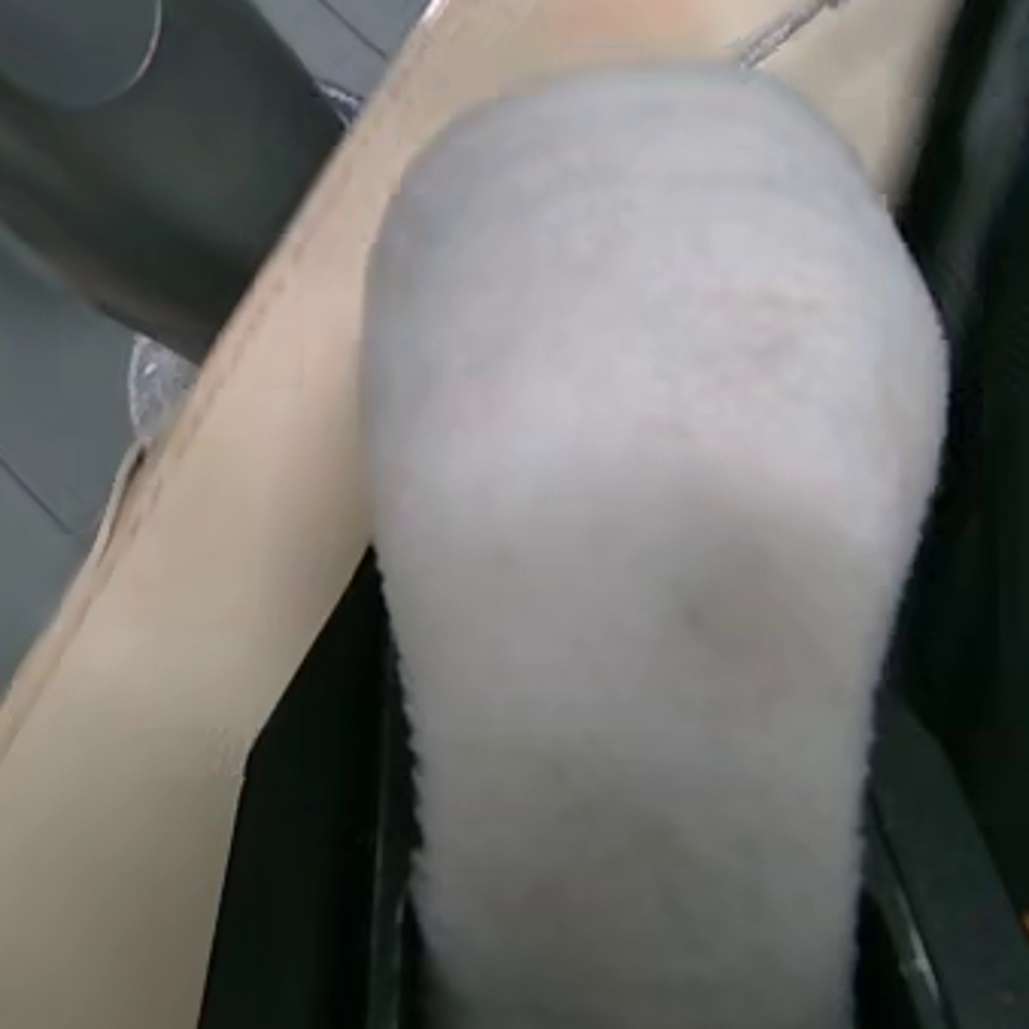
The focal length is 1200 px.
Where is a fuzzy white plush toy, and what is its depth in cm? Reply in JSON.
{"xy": [648, 572], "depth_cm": 5.6}
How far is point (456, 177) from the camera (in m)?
0.071
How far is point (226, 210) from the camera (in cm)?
33.9
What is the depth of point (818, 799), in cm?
6.0
